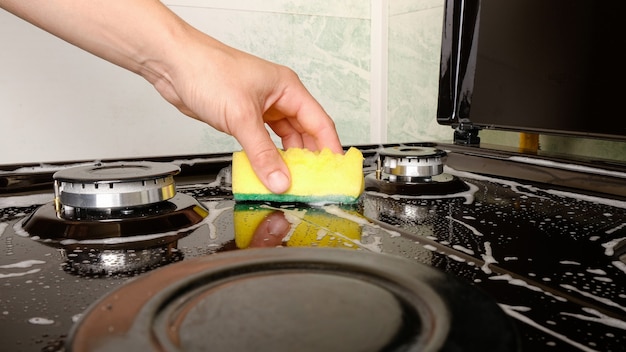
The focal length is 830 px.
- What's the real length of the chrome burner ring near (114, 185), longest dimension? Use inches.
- approximately 3.0 inches
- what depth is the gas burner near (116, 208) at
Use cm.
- approximately 52.3 centimetres
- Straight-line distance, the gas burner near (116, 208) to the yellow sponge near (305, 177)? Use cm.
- approximately 12.8 centimetres
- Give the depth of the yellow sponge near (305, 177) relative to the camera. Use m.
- approximately 0.566 metres
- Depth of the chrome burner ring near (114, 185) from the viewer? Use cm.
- approximately 52.2 centimetres
